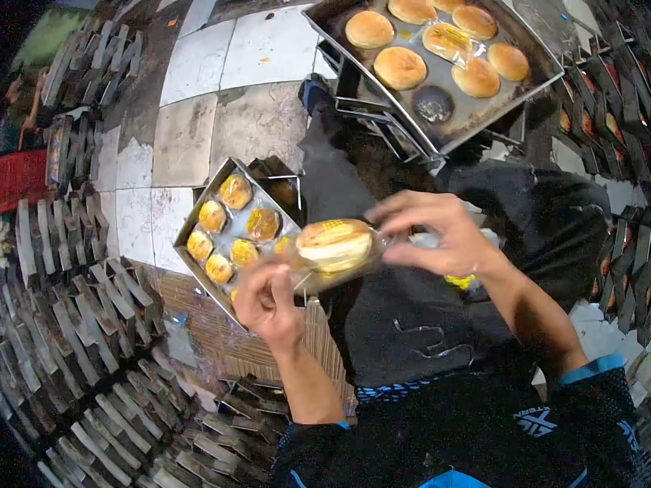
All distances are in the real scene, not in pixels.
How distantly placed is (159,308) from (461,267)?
1491 millimetres

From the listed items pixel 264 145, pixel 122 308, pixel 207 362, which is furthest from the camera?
pixel 207 362

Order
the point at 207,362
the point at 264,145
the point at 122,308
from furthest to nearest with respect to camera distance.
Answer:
the point at 207,362, the point at 122,308, the point at 264,145

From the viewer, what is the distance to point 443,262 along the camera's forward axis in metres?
0.235

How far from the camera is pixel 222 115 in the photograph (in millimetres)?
848

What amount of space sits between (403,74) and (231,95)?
2.429 ft

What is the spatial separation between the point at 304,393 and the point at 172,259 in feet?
3.510

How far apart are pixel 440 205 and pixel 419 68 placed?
1.069ft

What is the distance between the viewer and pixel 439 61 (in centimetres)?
36.8

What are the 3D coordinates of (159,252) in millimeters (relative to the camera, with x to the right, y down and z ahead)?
(-871, 41, 1097)

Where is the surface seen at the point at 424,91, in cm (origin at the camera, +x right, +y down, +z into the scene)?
(18.8, -30.3, 39.7)

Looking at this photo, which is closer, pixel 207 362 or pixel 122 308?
pixel 122 308

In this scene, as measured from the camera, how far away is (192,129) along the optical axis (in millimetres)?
894

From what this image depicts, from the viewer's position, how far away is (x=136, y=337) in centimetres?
102.9

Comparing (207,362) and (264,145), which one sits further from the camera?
(207,362)

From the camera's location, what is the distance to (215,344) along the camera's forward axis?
3.748 ft

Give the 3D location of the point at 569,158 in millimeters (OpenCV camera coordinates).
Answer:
(927, -343, 569)

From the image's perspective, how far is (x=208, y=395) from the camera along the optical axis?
136.6 centimetres

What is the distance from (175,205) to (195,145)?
291mm

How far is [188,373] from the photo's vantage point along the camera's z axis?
1.316m

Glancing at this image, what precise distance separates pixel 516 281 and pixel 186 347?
1549 millimetres

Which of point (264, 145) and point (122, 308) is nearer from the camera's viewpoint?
point (264, 145)

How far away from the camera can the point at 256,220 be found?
2.312 ft
